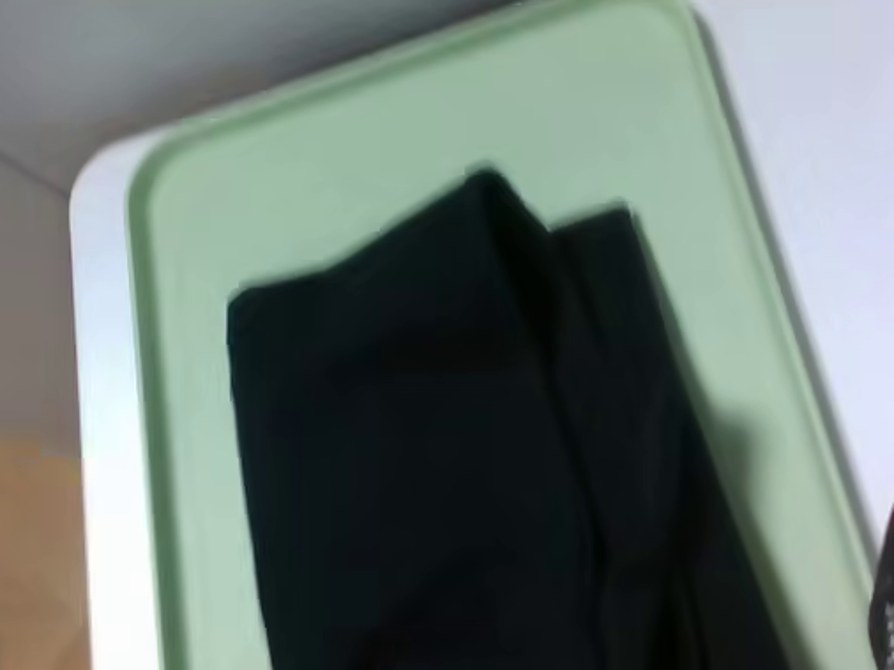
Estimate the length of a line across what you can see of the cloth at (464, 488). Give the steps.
True size ≈ 16.8 cm
Opposite edges: (252, 528), (703, 444)
Size in the image = sqrt((703 - 252)^2 + (528 - 444)^2) = 459 px
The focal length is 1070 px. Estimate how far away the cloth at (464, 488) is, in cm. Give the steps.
Distance from the camera = focal length * true size / size in the image = 1070 * 16.8 / 459 = 39.2 cm
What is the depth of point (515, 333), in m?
0.38
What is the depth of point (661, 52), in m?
0.45
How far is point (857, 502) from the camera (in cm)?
37.5
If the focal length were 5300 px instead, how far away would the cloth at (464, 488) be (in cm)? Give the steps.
Distance from the camera = focal length * true size / size in the image = 5300 * 16.8 / 459 = 194.0 cm
